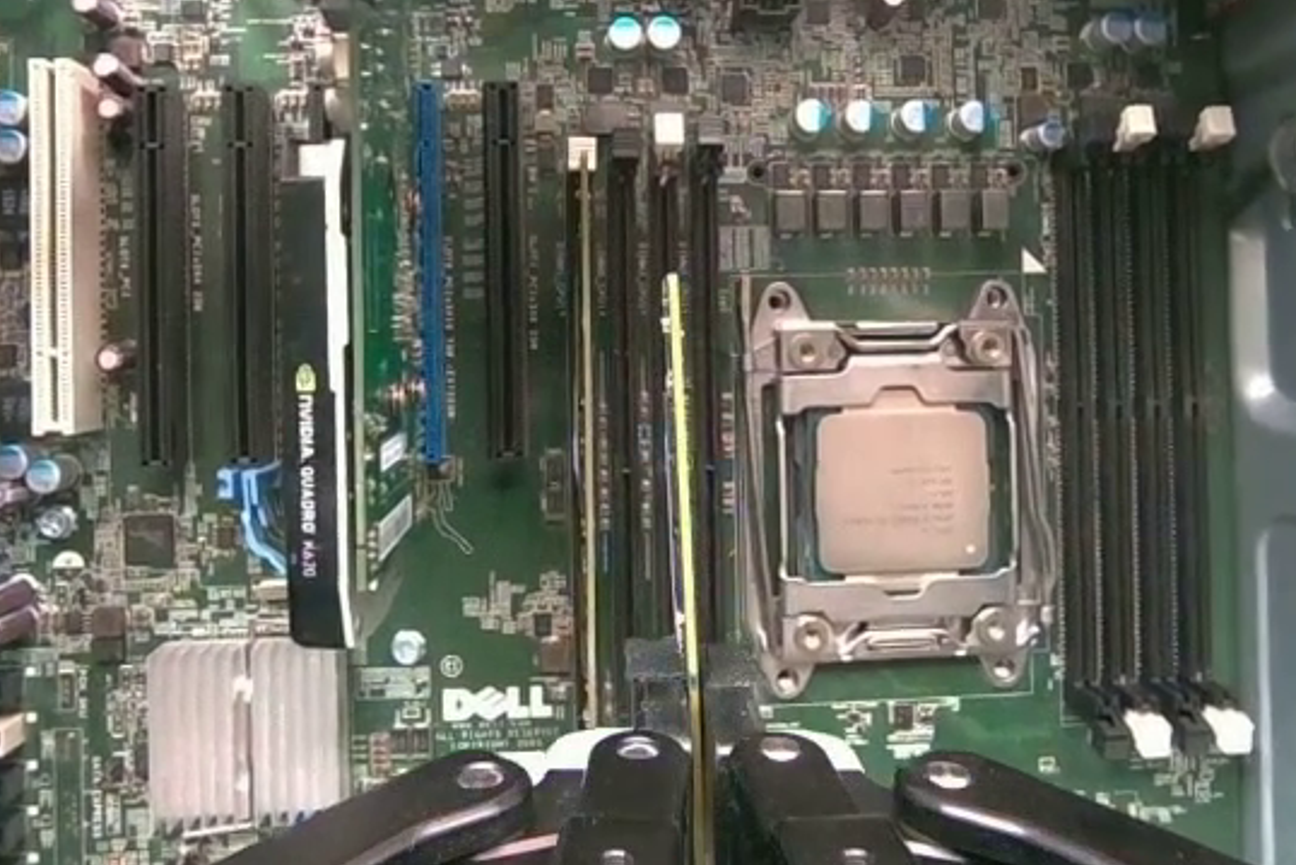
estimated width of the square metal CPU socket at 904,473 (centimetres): 4
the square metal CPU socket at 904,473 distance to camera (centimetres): 23
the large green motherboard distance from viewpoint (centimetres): 24
